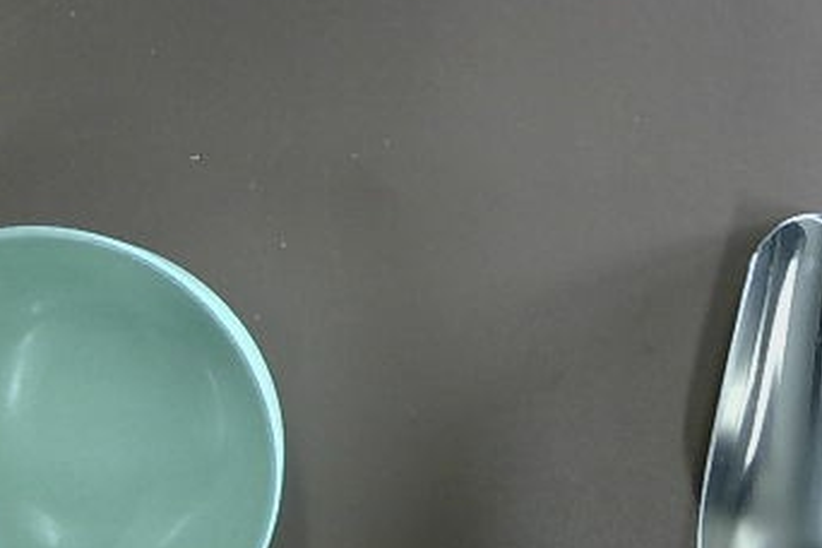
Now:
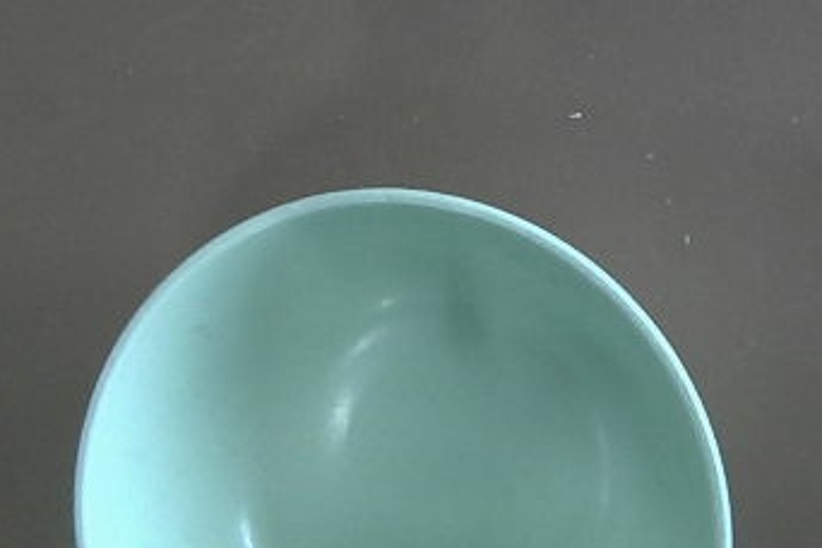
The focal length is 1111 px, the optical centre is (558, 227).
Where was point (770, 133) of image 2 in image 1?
[337, 165]
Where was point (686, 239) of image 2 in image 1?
[282, 244]
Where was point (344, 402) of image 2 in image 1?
[18, 378]
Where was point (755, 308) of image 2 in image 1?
[335, 292]
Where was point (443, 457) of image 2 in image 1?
[108, 416]
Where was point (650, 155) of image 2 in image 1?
[252, 184]
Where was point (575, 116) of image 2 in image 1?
[195, 158]
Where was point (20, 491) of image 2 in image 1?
out of view
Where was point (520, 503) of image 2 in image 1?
[168, 445]
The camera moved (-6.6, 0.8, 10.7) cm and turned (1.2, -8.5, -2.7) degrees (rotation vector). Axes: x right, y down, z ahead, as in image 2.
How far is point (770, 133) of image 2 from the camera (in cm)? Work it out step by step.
Match in image 1: (337, 165)
Lens distortion: small
Corrected for the turn = (337, 165) rotated by (-1.2, 8.5, 2.7) degrees = (507, 183)
Shift in x = 507 - 770 = -263 px
Pixels from centre = 507 - 558 = -51 px
Depth = (focal length · move right - pixels from centre · move ahead) / shift = (1111 · (-6.6) - (-51) · 10.7) / (-263) = (-7332.6 - (-545.7)) / (-263) = -6786.9 / (-263) = 25.8 cm
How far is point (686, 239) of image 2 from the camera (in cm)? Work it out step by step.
Match in image 1: (282, 244)
Lens distortion: small
Corrected for the turn = (282, 244) rotated by (-1.2, 8.5, 2.7) degrees = (451, 258)
Shift in x = 451 - 686 = -235 px
Pixels from centre = 451 - 558 = -107 px
Depth = (focal length · move right - pixels from centre · move ahead) / shift = (1111 · (-6.6) - (-107) · 10.7) / (-235) = (-7332.6 - (-1144.9)) / (-235) = -6187.7 / (-235) = 26.3 cm
